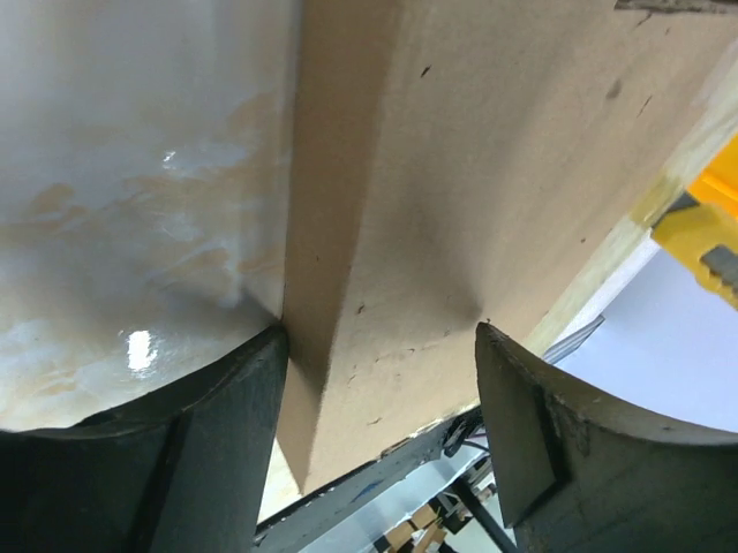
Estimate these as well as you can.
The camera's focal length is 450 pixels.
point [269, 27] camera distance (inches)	3.1
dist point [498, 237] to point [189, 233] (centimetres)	7.7
